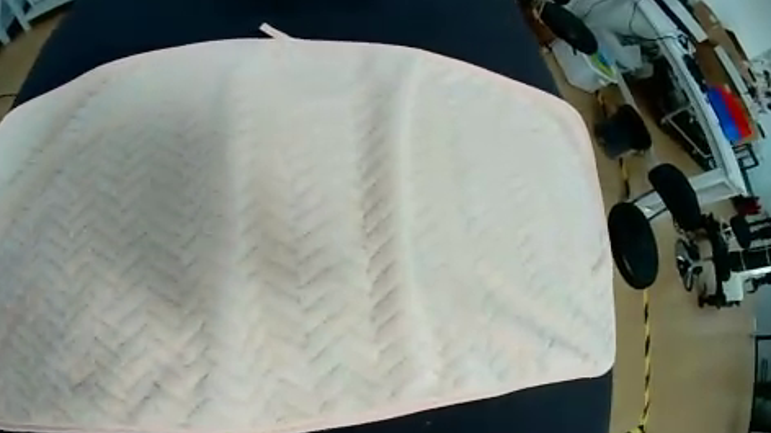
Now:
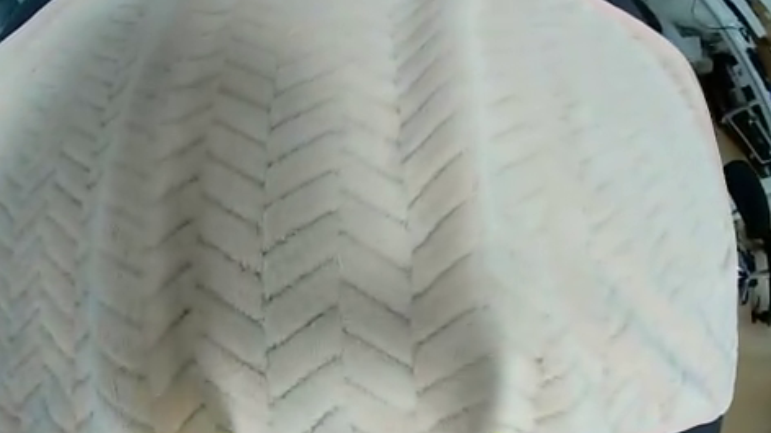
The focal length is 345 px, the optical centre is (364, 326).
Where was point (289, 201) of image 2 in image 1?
[307, 259]
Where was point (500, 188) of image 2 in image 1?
[417, 245]
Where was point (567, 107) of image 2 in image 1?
[465, 182]
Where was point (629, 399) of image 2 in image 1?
[508, 357]
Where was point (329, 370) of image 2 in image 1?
[333, 344]
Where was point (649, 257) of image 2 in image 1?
[519, 271]
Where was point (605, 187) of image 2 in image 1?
[486, 233]
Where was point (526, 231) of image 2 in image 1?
[432, 267]
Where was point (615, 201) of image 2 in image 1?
[493, 241]
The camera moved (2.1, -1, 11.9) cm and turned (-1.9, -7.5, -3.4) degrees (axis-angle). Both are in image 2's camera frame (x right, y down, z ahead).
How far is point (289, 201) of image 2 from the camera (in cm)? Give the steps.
Match in image 1: (307, 259)
Lens distortion: too large to triangulate
Estimated depth ~ 11.6 cm
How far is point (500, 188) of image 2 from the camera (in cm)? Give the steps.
Match in image 1: (417, 245)
Lens distortion: too large to triangulate
Estimated depth ~ 12.2 cm
